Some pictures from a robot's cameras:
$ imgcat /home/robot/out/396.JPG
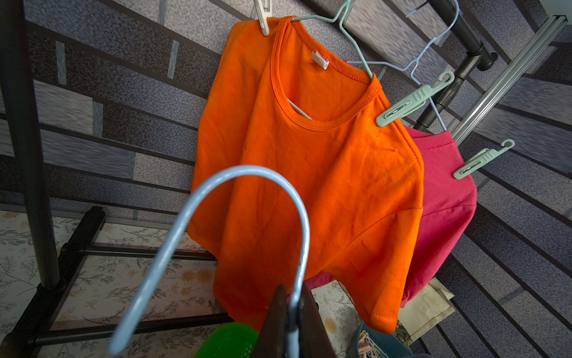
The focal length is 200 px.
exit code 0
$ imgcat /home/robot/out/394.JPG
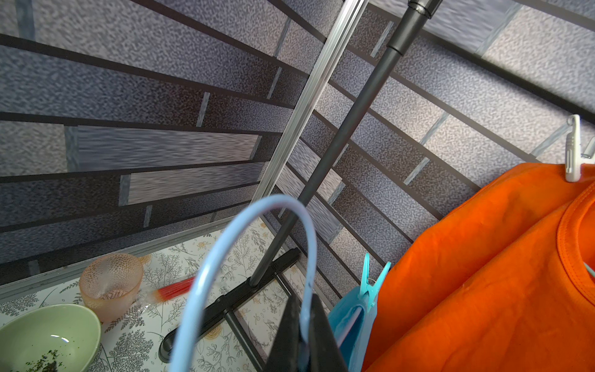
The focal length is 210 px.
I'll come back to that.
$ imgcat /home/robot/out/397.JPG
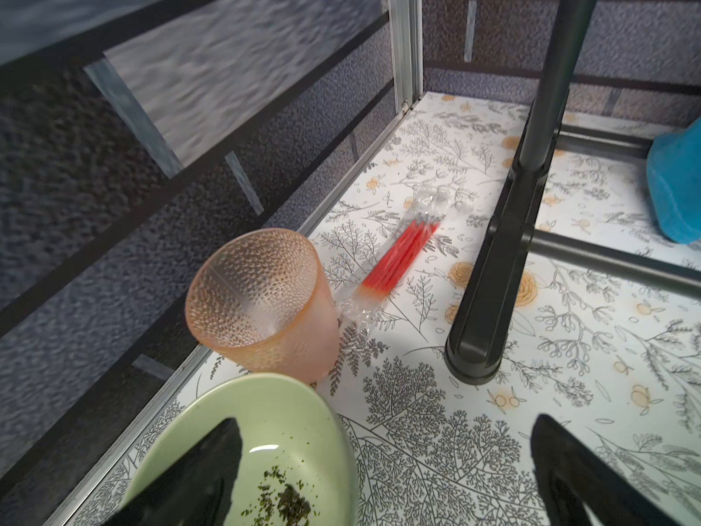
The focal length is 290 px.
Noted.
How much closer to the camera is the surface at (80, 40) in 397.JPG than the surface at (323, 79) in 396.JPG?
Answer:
9 cm
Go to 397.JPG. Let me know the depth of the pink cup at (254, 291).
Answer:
Around 22 cm
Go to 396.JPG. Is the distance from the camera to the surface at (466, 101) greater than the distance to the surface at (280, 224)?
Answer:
Yes
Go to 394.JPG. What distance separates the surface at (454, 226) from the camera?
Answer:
Around 37 cm
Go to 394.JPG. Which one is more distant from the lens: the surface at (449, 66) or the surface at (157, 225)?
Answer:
The surface at (157, 225)
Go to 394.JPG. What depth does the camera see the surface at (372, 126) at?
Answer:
Around 51 cm
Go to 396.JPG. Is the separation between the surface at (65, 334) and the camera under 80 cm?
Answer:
Yes
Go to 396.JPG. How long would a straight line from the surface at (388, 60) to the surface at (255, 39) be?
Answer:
Around 39 cm
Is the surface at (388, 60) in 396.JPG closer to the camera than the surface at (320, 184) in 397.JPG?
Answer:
No
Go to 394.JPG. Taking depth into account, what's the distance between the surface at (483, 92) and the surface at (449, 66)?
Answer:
Around 8 cm
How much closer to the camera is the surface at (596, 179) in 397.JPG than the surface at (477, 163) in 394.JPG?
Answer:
11 cm
